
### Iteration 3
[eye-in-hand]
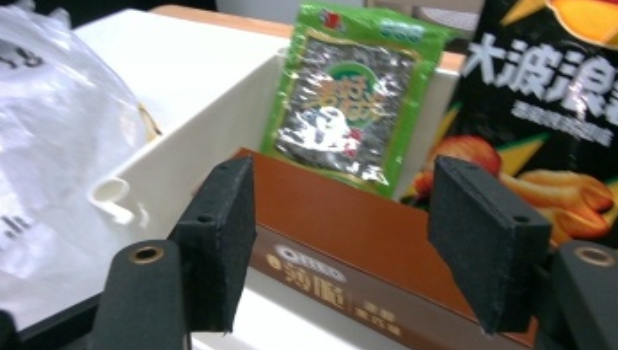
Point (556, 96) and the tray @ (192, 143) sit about 19.6 centimeters from each other.

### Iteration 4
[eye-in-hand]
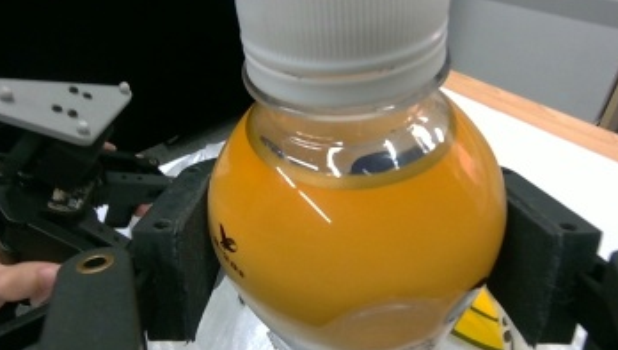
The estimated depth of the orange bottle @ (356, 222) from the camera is 6.4 centimeters.
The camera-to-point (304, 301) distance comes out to 6.7 centimeters.
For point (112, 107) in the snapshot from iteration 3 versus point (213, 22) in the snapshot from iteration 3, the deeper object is point (213, 22) in the snapshot from iteration 3.
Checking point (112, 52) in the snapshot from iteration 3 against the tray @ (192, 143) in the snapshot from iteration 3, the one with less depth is the tray @ (192, 143) in the snapshot from iteration 3.
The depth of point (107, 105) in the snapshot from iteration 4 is 21.6 centimeters.
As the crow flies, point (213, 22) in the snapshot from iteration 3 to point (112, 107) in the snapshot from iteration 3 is 41.8 centimeters.
